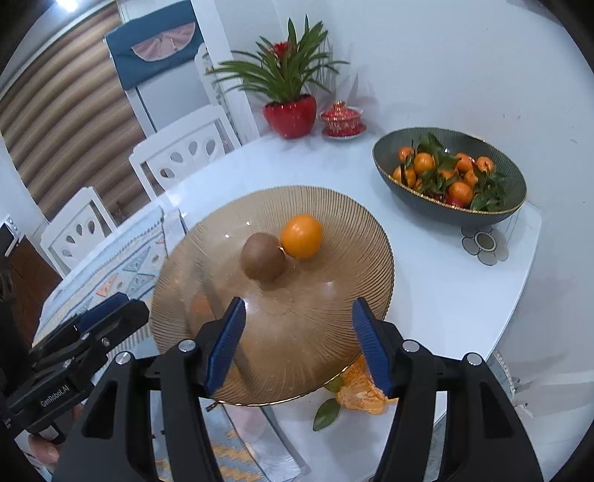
Does the red potted plant have to move farther from or closer to the camera to get to the large orange at (302, 233)?
closer

Which way does the kiwi need to move relative to the camera to reach the red potted plant, farther or closer?
farther

I need to know whether the kiwi is narrow enough for fingers that open to 0.025 m. Is it?
no

